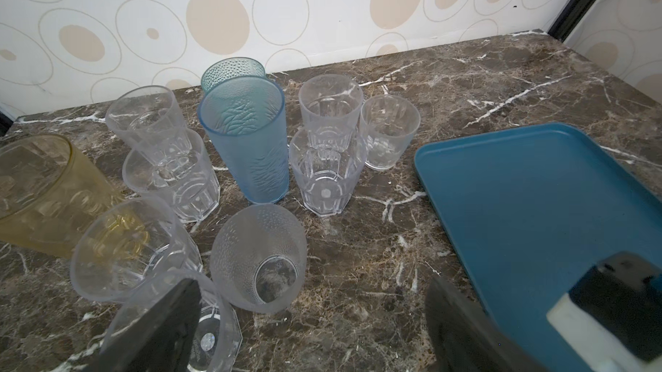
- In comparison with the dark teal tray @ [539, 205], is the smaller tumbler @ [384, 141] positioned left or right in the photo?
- left
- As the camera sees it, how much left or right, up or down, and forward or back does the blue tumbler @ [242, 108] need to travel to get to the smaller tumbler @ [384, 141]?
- 0.172 metres right, 0.036 metres down, 0.010 metres forward
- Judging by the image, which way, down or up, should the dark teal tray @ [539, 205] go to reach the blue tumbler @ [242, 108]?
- up
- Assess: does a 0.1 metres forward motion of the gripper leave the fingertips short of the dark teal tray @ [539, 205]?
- yes
